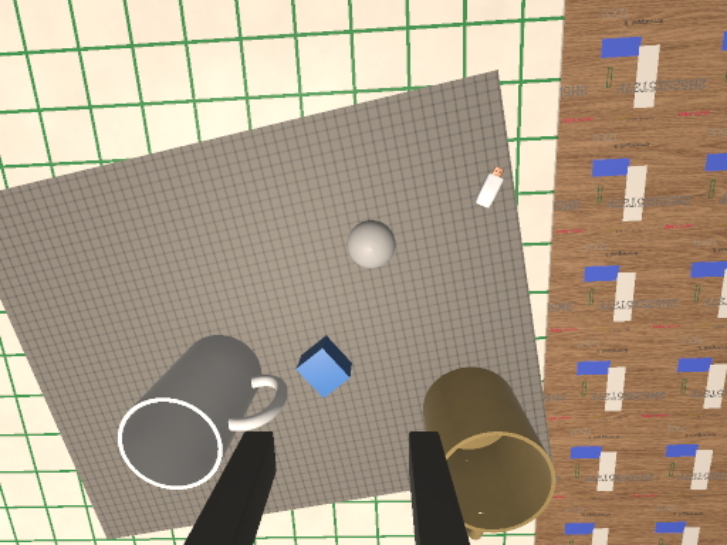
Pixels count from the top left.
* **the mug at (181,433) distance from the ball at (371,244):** 22.9 cm.
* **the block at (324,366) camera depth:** 39.9 cm.
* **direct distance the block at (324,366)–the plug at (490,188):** 20.6 cm.
